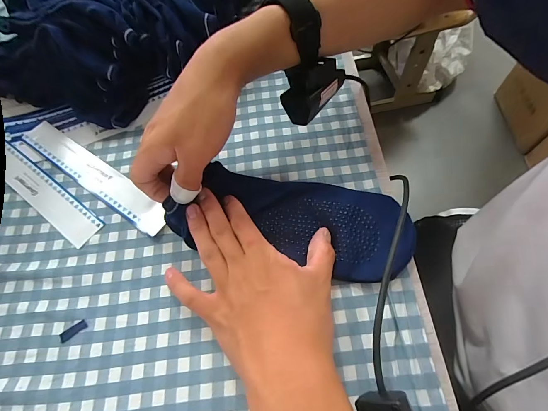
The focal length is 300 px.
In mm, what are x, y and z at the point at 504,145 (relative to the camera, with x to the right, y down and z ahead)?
(936, -243, 1222)

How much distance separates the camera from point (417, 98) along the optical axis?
127.8cm

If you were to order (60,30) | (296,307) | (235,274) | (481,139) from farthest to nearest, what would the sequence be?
(481,139) → (60,30) → (235,274) → (296,307)

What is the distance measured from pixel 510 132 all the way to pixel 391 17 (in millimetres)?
1304

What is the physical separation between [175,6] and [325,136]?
0.207 meters

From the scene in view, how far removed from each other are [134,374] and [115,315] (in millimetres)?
52

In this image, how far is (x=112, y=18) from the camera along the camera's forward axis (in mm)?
308

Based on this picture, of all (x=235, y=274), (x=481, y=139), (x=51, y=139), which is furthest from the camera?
(x=481, y=139)

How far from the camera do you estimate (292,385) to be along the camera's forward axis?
17.0cm

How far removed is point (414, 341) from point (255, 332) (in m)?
0.131

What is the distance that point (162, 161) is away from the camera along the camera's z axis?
0.798 ft

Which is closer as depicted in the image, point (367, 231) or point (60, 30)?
point (367, 231)

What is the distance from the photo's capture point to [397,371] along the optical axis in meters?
0.229

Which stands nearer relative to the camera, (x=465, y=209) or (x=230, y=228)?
(x=230, y=228)

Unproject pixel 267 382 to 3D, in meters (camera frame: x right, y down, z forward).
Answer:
(-0.003, 0.102, 0.175)

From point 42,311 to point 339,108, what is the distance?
361 mm

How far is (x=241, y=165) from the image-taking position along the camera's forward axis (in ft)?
1.075

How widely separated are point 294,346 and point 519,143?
1449 millimetres

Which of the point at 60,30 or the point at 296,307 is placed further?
the point at 60,30

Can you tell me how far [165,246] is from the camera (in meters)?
0.290

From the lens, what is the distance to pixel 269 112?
35.8 cm

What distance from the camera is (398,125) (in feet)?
4.284

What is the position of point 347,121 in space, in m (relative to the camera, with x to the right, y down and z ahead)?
(0.084, -0.096, 0.343)
